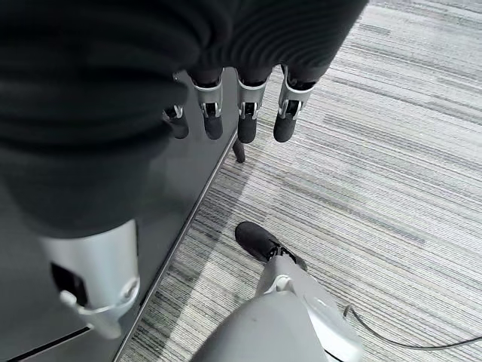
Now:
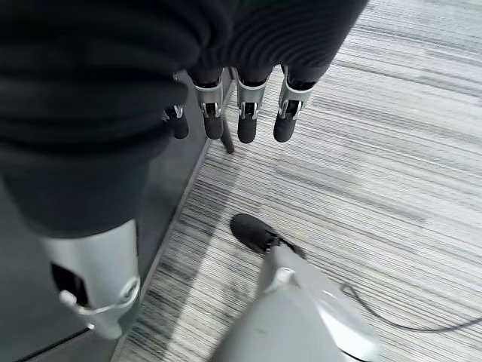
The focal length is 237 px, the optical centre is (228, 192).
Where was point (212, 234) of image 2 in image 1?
[217, 239]
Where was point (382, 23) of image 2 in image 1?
[396, 48]
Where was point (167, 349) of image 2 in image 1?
[164, 347]
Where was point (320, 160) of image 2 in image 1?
[327, 175]
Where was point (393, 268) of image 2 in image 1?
[390, 285]
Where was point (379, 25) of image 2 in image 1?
[393, 50]
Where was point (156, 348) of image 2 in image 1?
[154, 345]
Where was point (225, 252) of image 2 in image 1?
[228, 257]
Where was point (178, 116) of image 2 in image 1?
on the gripper
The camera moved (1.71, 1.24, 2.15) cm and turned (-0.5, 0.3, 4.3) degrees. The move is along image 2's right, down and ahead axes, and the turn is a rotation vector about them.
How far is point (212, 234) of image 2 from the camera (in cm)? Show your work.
Match in image 1: (217, 239)
Lens distortion: small
Without the rotation = (217, 239) rotated by (0.5, -0.3, -4.3) degrees = (219, 238)
Parallax in x = 219 - 212 = 7 px, too small to triangulate
Depth by eye ≈ 59.1 cm
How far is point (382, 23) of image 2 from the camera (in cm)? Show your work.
Match in image 1: (396, 48)
Lens distortion: small
Without the rotation = (396, 48) rotated by (0.5, -0.3, -4.3) degrees = (384, 33)
Parallax in y = 33 - 23 = 10 px
Pixels from centre = 33 - 192 = -159 px
Depth = (focal length × move down - pixels from centre × move ahead) / parallax = (237 × 1.24 - (-159) × 2.15) / 10 = (293.88 - (-341.85)) / 10 = 635.73 / 10 = 63.6 cm
